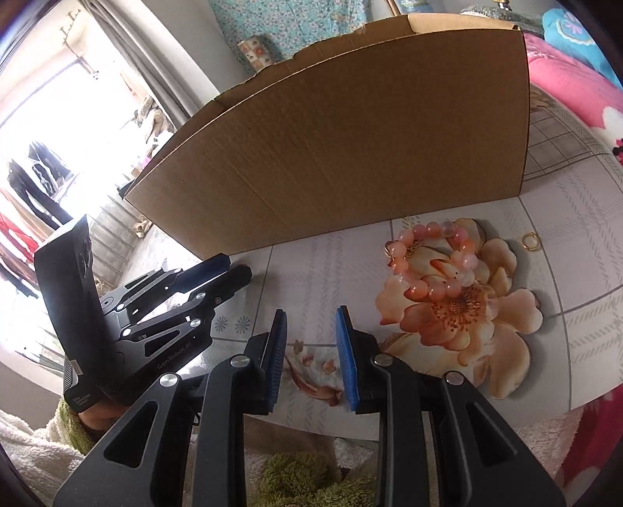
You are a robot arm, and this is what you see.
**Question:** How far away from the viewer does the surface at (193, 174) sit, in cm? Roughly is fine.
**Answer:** about 13 centimetres

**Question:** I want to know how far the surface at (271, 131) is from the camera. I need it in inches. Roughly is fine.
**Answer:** about 4 inches

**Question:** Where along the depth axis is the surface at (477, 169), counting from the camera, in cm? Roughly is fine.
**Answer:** about 11 centimetres

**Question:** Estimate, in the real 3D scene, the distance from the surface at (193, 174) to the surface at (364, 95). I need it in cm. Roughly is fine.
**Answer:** about 11 centimetres

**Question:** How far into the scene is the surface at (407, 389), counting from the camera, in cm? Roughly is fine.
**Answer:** about 6 centimetres

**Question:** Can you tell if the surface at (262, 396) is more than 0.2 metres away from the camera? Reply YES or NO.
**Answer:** NO

